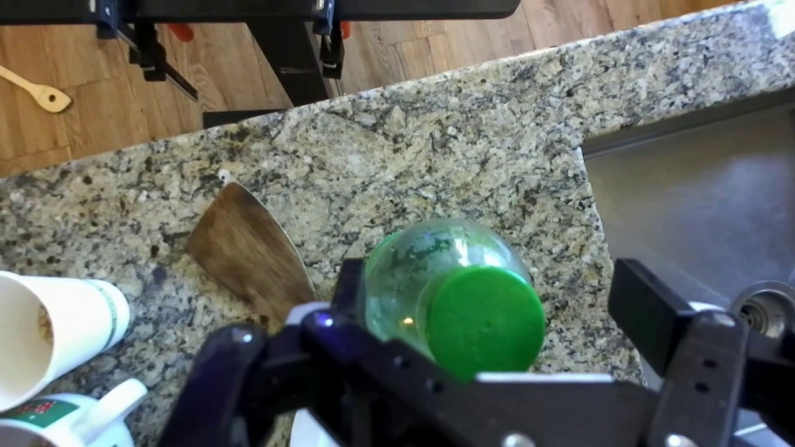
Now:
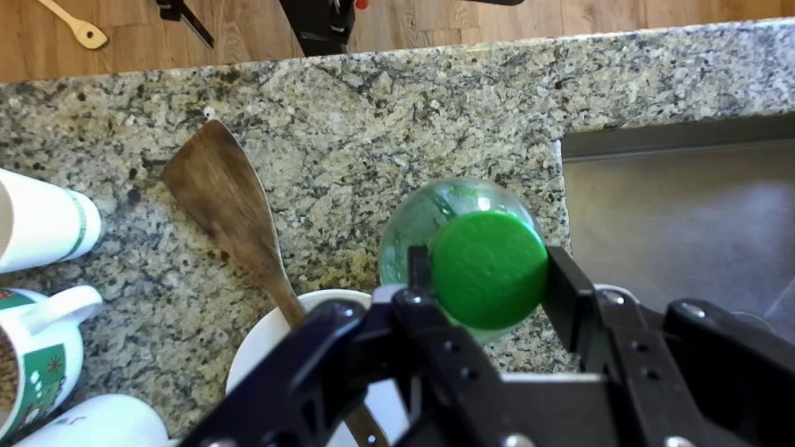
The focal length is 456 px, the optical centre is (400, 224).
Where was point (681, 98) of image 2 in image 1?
[689, 87]
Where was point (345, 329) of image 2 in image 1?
on the gripper
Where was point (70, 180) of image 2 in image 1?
[89, 269]
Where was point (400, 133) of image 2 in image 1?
[422, 165]
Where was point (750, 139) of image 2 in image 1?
[747, 111]
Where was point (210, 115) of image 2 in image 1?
[225, 178]
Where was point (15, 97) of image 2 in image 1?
[17, 192]
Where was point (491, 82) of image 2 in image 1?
[503, 100]
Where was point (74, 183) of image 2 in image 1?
[93, 271]
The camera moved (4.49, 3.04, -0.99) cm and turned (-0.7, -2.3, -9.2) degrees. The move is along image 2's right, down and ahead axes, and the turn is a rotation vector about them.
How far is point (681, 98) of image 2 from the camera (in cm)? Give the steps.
Same point in image 1: (689, 87)
Lens distortion: small
With the camera's turn undone = (689, 87) rotated by (0.7, 2.3, 9.2) degrees = (736, 128)
Shift in x = 736 - 681 = 55 px
Pixels from centre = 736 - 400 = 336 px
Depth = (focal length * move right - pixels from centre * move ahead) / shift = (456 * 4.49 - 336 * (-0.99)) / 55 = (2047.44 - (-332.64)) / 55 = 2380.08 / 55 = 43.3 cm
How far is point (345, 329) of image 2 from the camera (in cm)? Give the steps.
Same point in image 1: it moves with the camera, so can't triangulate
Depth: about 11.0 cm
